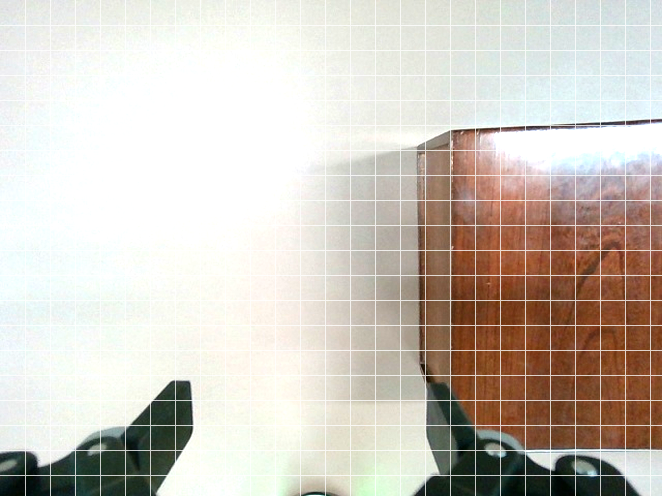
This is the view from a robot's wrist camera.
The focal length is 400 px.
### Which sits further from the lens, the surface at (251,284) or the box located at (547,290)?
the surface at (251,284)

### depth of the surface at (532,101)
~563 mm

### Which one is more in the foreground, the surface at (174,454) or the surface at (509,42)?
the surface at (174,454)

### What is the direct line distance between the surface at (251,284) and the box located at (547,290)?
~416 mm

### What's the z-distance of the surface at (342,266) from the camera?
~620 mm

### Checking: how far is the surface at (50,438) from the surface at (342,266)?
~605 mm

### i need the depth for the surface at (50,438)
~701 mm

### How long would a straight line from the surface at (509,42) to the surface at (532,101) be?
~87 mm

